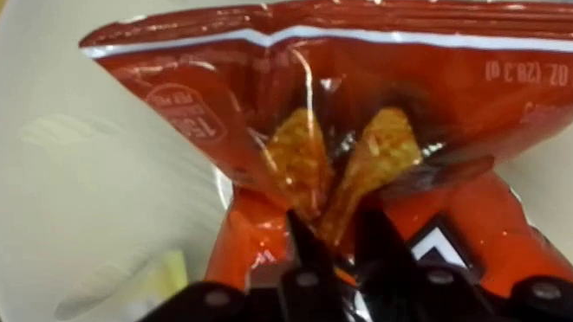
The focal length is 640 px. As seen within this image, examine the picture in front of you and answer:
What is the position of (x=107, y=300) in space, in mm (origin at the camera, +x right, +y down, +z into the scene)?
(-62, 48, 212)

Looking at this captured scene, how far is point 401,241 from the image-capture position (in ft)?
0.493

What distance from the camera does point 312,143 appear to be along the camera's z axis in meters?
0.153

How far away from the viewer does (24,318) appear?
0.181 metres

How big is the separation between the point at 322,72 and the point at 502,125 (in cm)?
4.2

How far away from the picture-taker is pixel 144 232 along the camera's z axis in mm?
233

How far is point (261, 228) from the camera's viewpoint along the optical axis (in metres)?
0.166

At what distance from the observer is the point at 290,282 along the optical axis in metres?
0.128

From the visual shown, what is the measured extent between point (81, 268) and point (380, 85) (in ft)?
0.392

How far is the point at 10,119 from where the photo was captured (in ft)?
0.582

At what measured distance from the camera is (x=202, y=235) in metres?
0.245

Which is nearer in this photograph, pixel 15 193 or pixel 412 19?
pixel 412 19

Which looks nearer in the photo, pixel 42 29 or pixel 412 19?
pixel 412 19

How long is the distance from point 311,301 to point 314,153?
44mm

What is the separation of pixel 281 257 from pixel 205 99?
0.146 feet

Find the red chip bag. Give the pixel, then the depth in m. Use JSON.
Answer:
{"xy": [380, 69], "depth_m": 0.146}

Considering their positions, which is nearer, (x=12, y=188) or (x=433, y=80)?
(x=433, y=80)

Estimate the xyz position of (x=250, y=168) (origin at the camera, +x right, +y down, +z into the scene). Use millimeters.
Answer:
(-9, 2, 160)
